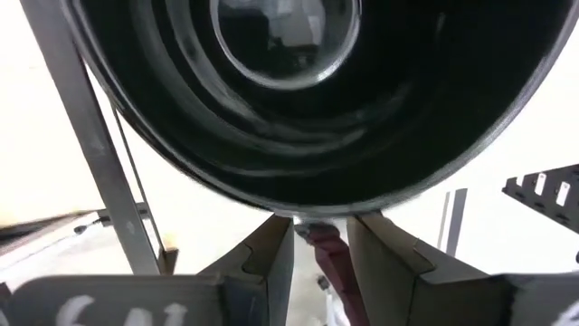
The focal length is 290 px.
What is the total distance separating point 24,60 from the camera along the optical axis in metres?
0.241

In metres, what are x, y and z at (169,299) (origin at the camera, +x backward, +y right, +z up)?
(-0.036, -0.015, -0.016)

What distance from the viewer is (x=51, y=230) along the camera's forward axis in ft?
0.952

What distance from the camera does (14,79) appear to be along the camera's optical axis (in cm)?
24.5

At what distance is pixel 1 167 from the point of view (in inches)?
10.54

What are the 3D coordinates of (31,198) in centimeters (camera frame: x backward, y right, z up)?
(-28.3, -25.5, -3.2)

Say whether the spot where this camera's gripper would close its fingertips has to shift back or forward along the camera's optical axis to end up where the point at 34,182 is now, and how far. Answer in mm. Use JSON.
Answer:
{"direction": "forward", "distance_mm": 169}

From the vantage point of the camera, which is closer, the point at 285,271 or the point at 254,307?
the point at 254,307

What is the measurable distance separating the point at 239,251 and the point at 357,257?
41mm

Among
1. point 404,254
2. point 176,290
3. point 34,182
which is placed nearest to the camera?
point 176,290

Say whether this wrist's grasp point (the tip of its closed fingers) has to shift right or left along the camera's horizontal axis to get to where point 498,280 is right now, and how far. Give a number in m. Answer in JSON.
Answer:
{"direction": "right", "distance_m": 0.016}

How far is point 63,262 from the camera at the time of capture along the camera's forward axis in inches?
12.28

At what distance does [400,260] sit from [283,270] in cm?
2.9

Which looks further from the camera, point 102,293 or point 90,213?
point 90,213

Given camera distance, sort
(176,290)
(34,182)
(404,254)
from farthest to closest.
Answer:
(34,182)
(404,254)
(176,290)

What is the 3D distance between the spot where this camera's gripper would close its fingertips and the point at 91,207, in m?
0.289

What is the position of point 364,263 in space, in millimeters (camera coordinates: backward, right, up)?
(-86, 21, -29)

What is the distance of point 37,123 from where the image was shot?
26.1 centimetres

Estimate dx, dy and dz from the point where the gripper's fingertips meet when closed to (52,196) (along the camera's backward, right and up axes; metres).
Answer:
(-0.177, -0.248, -0.011)

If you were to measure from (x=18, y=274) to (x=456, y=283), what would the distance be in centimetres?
40.3

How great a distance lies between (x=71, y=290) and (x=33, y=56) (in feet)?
0.982

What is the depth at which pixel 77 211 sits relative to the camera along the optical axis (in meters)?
0.298

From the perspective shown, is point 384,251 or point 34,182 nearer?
point 384,251

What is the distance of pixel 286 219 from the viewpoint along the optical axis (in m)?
0.090

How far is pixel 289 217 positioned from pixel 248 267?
3.2 cm

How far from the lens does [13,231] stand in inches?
11.46
